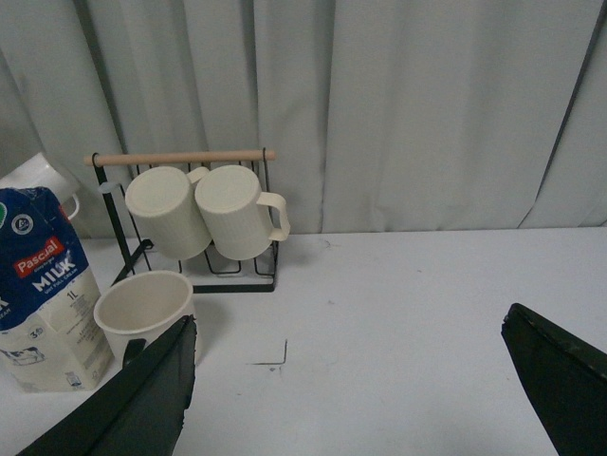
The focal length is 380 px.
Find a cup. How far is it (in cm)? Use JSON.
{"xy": [232, 203], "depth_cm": 42.0}
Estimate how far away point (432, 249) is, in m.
0.598
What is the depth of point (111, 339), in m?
0.355
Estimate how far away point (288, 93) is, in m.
0.494
